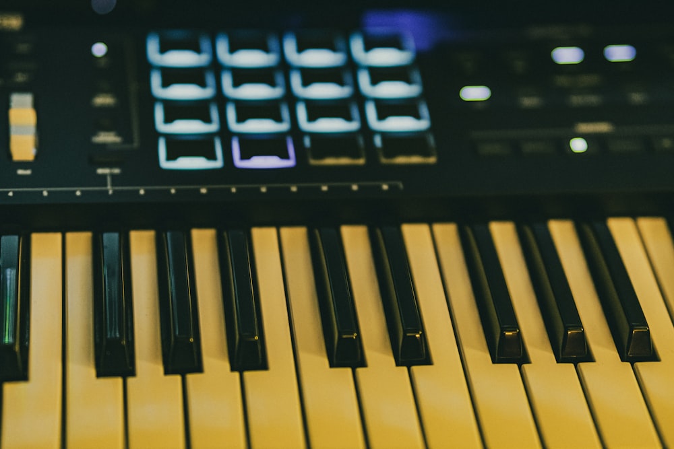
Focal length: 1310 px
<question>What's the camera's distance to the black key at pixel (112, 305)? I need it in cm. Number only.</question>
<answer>53.0</answer>
